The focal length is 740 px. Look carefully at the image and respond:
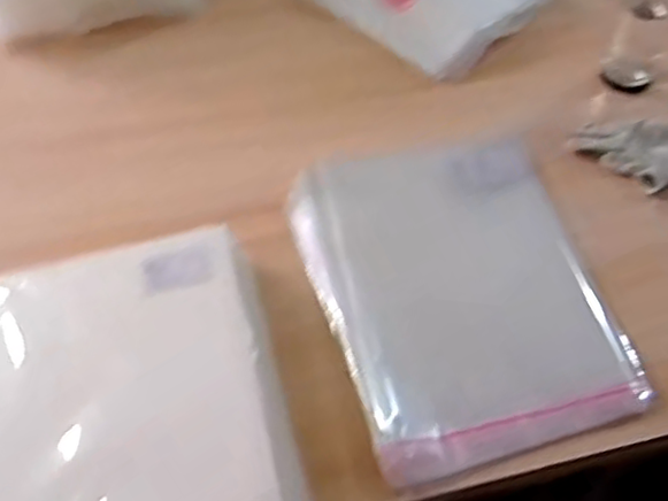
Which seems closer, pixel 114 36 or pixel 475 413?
pixel 475 413

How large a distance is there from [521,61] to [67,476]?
65.3 cm

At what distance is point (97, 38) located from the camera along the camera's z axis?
3.253 feet

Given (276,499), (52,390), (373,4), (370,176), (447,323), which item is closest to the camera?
(276,499)

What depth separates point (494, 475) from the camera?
0.61 meters

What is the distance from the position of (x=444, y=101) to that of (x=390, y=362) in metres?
0.33

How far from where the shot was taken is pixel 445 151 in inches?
31.54

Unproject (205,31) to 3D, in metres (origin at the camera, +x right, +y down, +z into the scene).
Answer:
(-0.162, -0.280, 0.981)

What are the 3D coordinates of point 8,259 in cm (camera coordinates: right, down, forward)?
(-33.8, 1.0, 81.5)

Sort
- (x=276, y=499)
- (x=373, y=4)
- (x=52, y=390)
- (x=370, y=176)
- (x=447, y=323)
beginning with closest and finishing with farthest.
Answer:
(x=276, y=499), (x=52, y=390), (x=447, y=323), (x=370, y=176), (x=373, y=4)

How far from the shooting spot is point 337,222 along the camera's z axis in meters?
0.76

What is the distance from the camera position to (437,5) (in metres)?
0.95

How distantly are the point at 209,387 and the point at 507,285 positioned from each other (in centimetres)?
30.2

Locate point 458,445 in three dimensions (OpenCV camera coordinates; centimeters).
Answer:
(10.8, 16.9, 62.4)

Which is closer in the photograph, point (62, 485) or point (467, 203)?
point (62, 485)

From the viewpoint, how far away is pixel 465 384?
25.99 inches

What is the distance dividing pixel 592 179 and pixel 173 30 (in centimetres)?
56.9

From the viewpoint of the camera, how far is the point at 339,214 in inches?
30.18

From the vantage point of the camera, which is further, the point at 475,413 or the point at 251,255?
the point at 251,255

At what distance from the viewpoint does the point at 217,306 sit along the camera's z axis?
2.090 ft

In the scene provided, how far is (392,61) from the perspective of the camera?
888mm

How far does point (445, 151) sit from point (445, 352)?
0.779 ft

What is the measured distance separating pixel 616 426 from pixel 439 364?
16.7 centimetres
